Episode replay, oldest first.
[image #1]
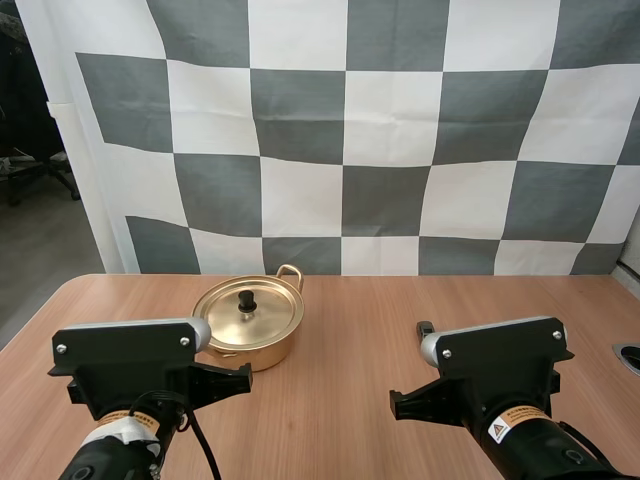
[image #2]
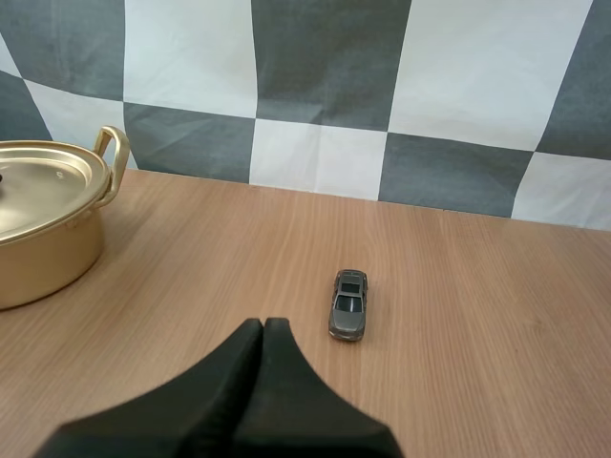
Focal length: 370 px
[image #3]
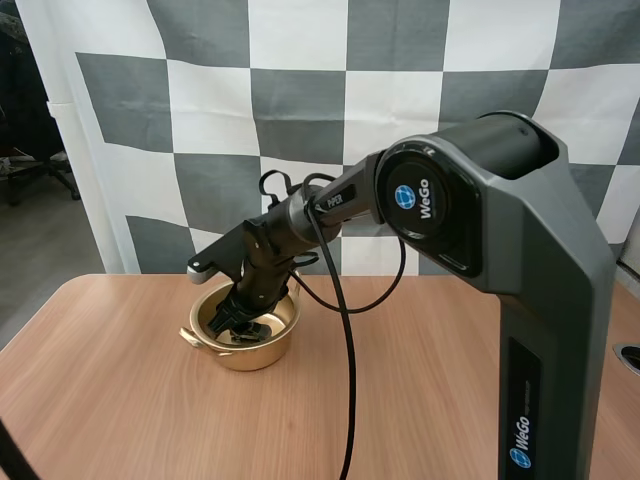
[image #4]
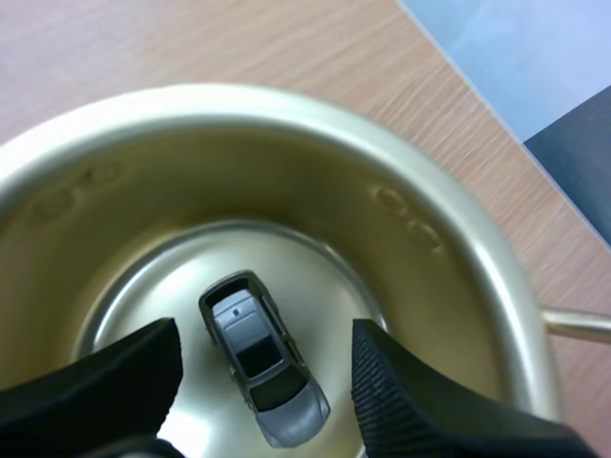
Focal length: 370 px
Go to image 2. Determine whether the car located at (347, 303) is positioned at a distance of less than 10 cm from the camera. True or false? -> False
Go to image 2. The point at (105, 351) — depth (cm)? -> ~24.9 cm
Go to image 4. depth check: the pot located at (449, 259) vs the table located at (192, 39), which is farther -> The table
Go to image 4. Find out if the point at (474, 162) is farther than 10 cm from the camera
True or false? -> True
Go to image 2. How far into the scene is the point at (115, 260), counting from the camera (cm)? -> ~32.4 cm
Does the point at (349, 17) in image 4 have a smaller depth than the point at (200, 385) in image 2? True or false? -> False
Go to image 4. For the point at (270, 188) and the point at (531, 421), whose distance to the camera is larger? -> The point at (270, 188)
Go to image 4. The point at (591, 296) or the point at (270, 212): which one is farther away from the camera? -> The point at (591, 296)
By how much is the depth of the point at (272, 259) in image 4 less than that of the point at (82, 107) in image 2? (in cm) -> 29.3 cm
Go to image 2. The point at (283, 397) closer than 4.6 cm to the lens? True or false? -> False
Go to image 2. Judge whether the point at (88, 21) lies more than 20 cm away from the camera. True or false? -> True
